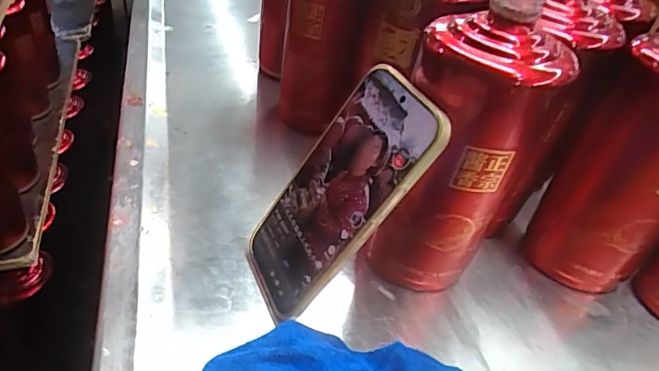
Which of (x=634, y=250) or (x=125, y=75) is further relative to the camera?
(x=125, y=75)

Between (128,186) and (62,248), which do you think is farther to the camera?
(62,248)

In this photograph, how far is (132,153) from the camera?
1.379 ft

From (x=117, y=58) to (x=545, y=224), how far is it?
1031mm

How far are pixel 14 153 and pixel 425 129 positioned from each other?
0.505 metres

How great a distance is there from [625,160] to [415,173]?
0.160m

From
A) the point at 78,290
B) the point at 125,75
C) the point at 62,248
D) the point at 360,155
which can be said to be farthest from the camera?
the point at 62,248

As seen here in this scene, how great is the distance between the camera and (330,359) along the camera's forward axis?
0.256m

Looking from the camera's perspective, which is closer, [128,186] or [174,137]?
[128,186]

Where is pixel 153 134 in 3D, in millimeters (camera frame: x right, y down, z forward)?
(-169, -49, 455)

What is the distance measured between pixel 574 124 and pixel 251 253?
241 millimetres

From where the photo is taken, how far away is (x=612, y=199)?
0.342 m

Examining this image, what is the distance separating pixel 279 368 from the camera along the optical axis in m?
0.254

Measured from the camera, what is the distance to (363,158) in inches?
11.45

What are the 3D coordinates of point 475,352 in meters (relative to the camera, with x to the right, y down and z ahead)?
(0.094, 0.109, 0.324)

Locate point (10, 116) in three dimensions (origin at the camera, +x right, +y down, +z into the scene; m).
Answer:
(-0.366, -0.080, 0.529)

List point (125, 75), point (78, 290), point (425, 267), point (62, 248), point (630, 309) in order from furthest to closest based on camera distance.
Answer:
point (62, 248), point (78, 290), point (125, 75), point (630, 309), point (425, 267)

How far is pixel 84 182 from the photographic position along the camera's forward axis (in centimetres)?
103.8

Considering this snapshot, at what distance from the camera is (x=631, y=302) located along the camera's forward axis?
37.6cm

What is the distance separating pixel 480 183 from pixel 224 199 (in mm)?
207

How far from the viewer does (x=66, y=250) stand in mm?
772

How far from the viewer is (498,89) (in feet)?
0.869

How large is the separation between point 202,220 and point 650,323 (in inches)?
13.12
